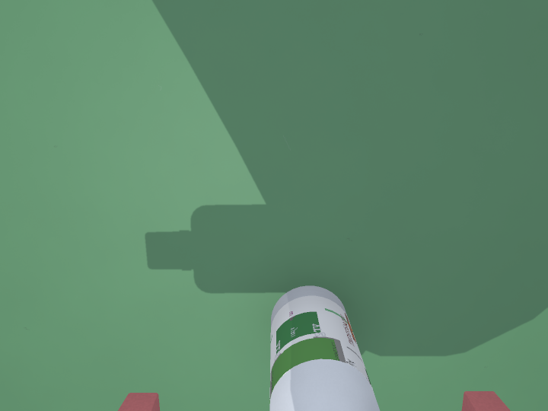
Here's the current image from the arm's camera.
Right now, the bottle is 0.07 m from the gripper tips.
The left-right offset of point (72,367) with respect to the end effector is 0.15 m to the left.
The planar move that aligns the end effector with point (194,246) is 0.06 m to the left and 0.00 m up.
